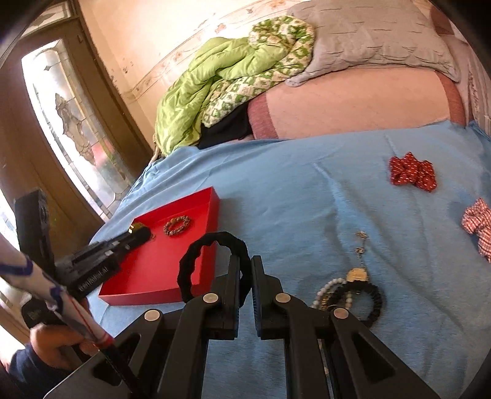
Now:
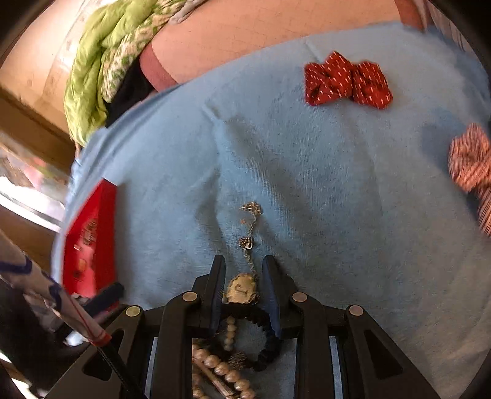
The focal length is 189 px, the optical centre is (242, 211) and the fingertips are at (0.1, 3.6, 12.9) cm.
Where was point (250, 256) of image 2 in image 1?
[361, 259]
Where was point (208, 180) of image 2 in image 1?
[328, 215]
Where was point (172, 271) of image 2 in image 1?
[294, 266]
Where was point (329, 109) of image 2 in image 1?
[402, 188]
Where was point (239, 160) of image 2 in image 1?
[353, 206]
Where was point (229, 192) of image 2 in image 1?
[345, 223]
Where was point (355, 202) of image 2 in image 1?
[414, 237]
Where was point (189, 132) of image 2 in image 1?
[305, 180]
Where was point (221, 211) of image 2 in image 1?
[340, 233]
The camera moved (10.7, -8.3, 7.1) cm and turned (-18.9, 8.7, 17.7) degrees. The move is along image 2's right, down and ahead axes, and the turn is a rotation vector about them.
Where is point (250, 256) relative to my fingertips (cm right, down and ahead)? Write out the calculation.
In image 1: (361, 259)
Lens distortion: noticeable, but triangulation still works here
Without the rotation = (361, 259) rotated by (18.9, -8.7, -17.7) degrees = (323, 164)
Shift in y = 164 - 256 = -92 px
Pixels from centre = 164 - 211 = -47 px
Depth = (focal length · move down - pixels from centre · move ahead) / shift = (189 · (-8.3) - (-47) · 7.1) / (-92) = (-1568.7 - (-333.7)) / (-92) = -1235 / (-92) = 13.4 cm
Right of the camera = (x - centre x) · depth / focal length = (250 - 242) · 13.4 / 189 = 0.6 cm
Down from the camera = (y - centre y) · depth / focal length = (256 - 211) · 13.4 / 189 = 3.2 cm
From the fingertips = (right, down, depth) - fingertips = (0.6, 3.2, 13.4) - (0.1, 3.6, 12.9) = (0.5, -0.4, 0.5) cm
If I closed now, would that point be between the fingertips? maybe
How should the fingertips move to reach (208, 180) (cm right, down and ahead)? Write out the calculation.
In image 1: (328, 215)
Lens distortion: too large to triangulate
Estimated depth ≈ 18.9 cm
Right of the camera = (x - centre x) · depth / focal length = (208 - 242) · 18.9 / 189 = -3.4 cm
Down from the camera = (y - centre y) · depth / focal length = (180 - 211) · 18.9 / 189 = -3.1 cm
From the fingertips = (right, down, depth) - fingertips = (-3.4, -3.1, 18.9) - (0.1, 3.6, 12.9) = (-3.5, -6.7, 6.0) cm
If I closed now, would that point be between the fingertips? no
